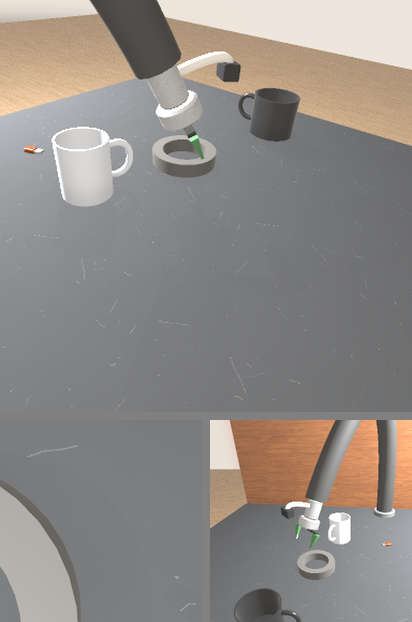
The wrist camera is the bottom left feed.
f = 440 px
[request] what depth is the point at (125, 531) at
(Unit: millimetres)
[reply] around 161 mm
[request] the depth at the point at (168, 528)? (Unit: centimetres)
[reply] around 16.1 cm
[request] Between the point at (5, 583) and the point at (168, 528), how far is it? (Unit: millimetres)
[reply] around 62 mm
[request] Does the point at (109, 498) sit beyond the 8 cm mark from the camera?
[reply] yes
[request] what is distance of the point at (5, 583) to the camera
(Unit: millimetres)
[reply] around 161 mm
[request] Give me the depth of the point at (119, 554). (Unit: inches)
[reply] around 6.3 in
